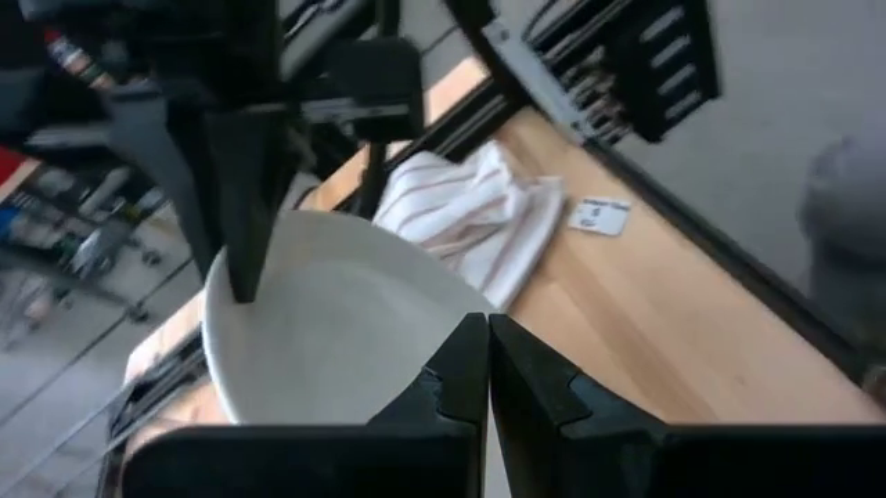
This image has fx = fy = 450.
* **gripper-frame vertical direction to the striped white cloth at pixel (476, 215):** Down.
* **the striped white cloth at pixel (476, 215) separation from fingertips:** 314 millimeters.
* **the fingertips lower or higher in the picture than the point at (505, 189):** Lower.
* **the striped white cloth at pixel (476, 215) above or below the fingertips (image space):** Above.
